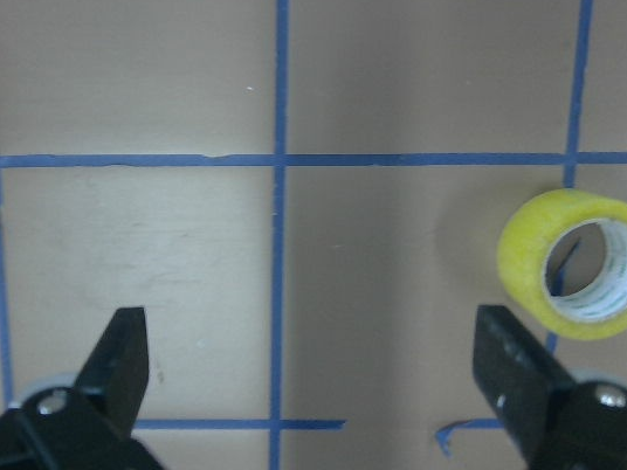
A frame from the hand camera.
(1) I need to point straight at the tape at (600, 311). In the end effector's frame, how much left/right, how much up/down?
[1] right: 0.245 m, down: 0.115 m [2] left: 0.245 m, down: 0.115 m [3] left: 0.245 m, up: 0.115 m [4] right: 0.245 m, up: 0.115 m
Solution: 1
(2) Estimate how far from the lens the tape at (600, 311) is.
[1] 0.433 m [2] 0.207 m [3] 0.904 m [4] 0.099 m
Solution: 1
